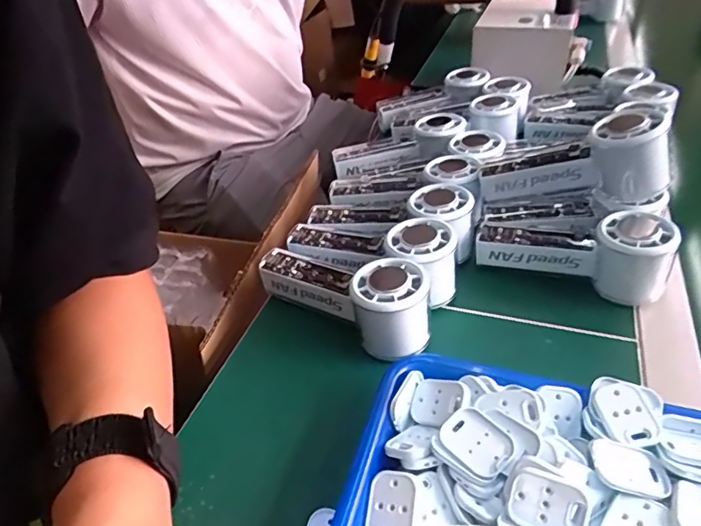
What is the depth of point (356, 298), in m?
0.41
